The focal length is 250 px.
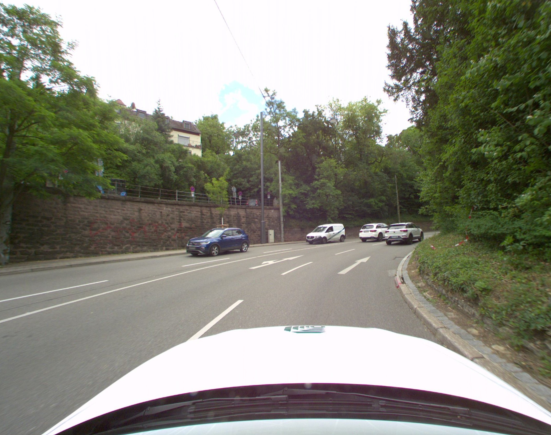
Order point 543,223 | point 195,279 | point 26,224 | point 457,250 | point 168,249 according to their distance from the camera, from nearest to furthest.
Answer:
point 543,223 < point 457,250 < point 195,279 < point 26,224 < point 168,249

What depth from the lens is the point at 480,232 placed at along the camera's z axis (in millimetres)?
4653

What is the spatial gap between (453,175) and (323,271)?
198 inches

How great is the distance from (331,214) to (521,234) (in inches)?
1043

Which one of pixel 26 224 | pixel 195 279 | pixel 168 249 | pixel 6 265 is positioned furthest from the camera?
pixel 168 249

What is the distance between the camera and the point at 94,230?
15758mm

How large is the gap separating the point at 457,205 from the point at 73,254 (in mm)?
17969

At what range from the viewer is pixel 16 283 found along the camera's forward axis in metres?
7.82

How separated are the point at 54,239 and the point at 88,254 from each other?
1.64 m

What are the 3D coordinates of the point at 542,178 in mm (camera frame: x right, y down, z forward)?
(4113, -600, 3492)

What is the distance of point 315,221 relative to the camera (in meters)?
32.9

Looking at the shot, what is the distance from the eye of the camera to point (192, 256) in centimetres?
1490

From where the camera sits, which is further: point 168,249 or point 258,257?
point 168,249

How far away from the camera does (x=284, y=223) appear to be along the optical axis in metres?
29.8

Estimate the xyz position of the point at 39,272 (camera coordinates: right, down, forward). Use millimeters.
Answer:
(-8314, 1953, 9790)

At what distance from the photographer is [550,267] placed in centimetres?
310

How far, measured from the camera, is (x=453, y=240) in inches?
299

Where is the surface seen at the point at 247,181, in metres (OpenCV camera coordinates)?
(-4.38, -5.73, 41.90)

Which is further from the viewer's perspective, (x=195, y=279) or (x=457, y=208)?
(x=195, y=279)

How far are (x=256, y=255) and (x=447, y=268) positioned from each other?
10860 millimetres

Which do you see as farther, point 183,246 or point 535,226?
point 183,246

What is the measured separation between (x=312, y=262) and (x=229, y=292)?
5649 millimetres

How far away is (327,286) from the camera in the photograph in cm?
649
